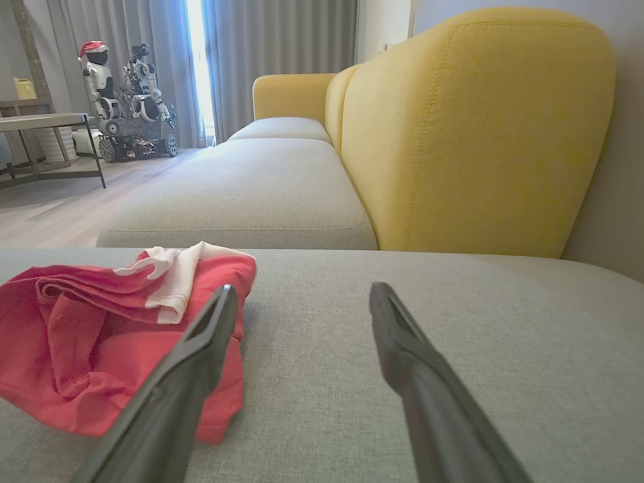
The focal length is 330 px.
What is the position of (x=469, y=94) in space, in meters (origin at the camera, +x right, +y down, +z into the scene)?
(0.208, -0.208, 0.497)

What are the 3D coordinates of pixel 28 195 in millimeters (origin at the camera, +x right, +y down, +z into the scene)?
(-1851, -297, 1950)

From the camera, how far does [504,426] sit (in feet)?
0.66

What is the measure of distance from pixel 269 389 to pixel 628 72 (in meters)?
0.67

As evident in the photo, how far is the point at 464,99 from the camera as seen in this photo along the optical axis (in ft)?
1.64

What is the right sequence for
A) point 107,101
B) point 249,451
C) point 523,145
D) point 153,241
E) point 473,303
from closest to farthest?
1. point 249,451
2. point 473,303
3. point 523,145
4. point 153,241
5. point 107,101

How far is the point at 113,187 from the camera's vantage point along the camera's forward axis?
2128 mm

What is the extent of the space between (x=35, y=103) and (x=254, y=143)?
2322 mm

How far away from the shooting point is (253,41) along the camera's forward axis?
10.904 ft

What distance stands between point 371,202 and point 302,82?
2.26 m

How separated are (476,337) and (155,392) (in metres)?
0.27

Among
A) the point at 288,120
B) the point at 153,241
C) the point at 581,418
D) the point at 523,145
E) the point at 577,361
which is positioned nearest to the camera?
the point at 581,418

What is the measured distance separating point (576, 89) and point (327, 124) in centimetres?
187.9

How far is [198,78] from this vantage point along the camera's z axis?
11.236ft

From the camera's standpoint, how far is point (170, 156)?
10.285 ft

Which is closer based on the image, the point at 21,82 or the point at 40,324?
the point at 40,324

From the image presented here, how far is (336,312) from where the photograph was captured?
298 millimetres

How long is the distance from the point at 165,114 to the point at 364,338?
3.48m

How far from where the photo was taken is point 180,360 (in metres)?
0.07

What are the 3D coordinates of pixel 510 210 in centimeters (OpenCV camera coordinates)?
(30.5, -5.0, 56.2)

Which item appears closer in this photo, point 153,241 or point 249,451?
point 249,451

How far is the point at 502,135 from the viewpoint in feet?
1.69

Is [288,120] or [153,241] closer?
[153,241]
